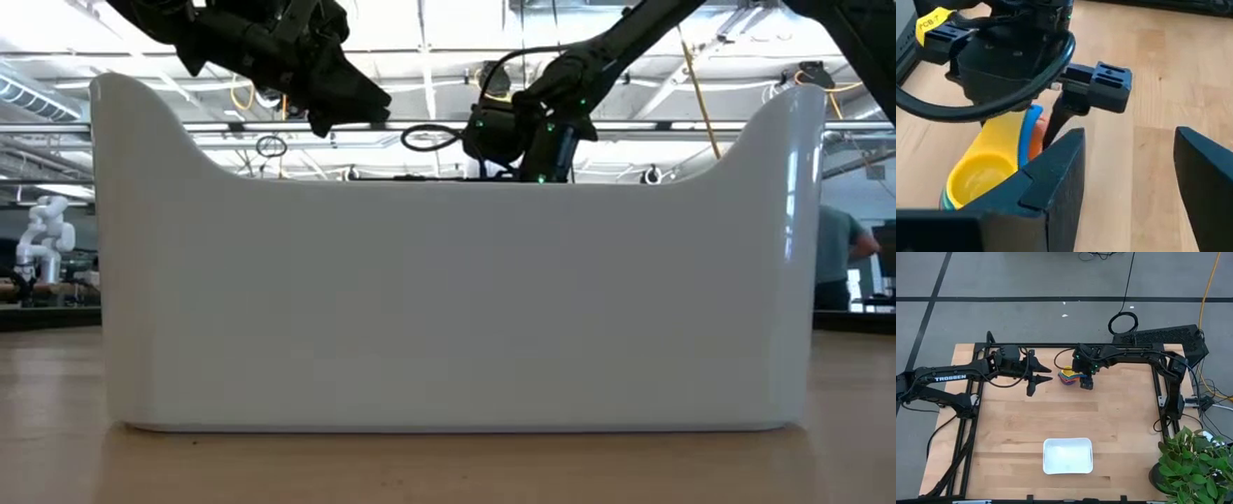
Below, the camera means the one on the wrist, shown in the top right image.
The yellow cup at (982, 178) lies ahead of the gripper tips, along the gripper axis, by 5.6 inches.
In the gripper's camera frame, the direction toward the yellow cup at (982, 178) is down.
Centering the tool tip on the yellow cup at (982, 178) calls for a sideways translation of 4.4 inches to the left.
